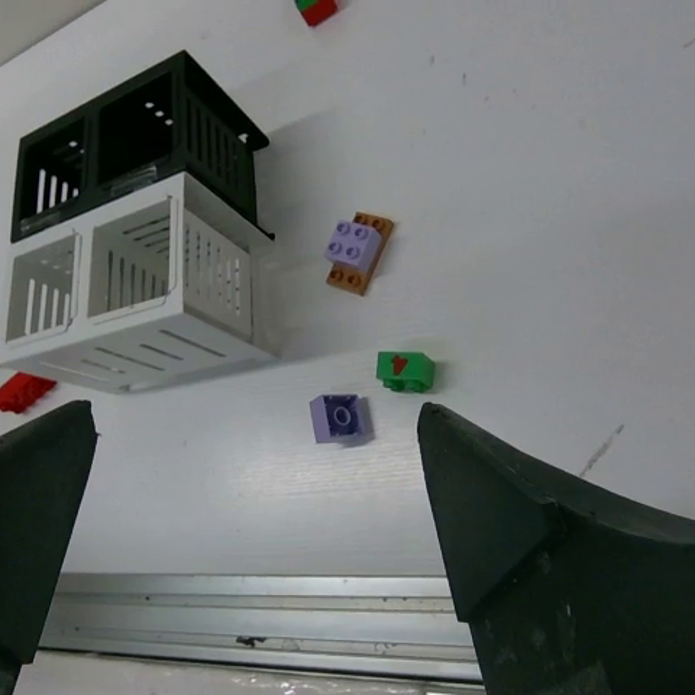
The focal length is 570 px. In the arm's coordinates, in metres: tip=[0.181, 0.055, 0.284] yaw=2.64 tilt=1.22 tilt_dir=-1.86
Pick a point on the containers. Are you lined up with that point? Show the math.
Containers: at (135, 277)
Spot straight below the gripper: (480, 476)
Gap right in the picture ≈ -0.233 m
Gap up in the picture ≈ 0.159 m
Picture right, in the arm's axes = (cos(yaw), sin(yaw)) = (cos(2.64), sin(2.64)) = (-0.877, 0.481)
Picture up, in the arm's axes = (-sin(yaw), cos(yaw)) = (-0.481, -0.877)
Move = gap right * picture right + gap up * picture up = -0.233 * (-0.877, 0.481) + 0.159 * (-0.481, -0.877) = (0.128, -0.252) m
Target = tip + move = (0.181, 0.055) + (0.128, -0.252) = (0.309, -0.197) m
Distance to move = sqrt(0.128^2 + (-0.252)^2) = 0.283 m
Lined up (within 0.02 m)? 0.283 >= 0.02, so no
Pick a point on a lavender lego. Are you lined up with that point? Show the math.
Lavender lego: at (339, 417)
Spot straight below the gripper: (480, 476)
Gap right in the picture ≈ -0.091 m
Gap up in the picture ≈ 0.045 m
Picture right, in the arm's axes = (cos(yaw), sin(yaw)) = (cos(2.64), sin(2.64)) = (-0.877, 0.481)
Picture up, in the arm's axes = (-sin(yaw), cos(yaw)) = (-0.481, -0.877)
Move = gap right * picture right + gap up * picture up = -0.091 * (-0.877, 0.481) + 0.045 * (-0.481, -0.877) = (0.058, -0.083) m
Target = tip + move = (0.181, 0.055) + (0.058, -0.083) = (0.239, -0.028) m
Distance to move = sqrt(0.058^2 + (-0.083)^2) = 0.101 m
Lined up (within 0.02 m)? 0.101 >= 0.02, so no
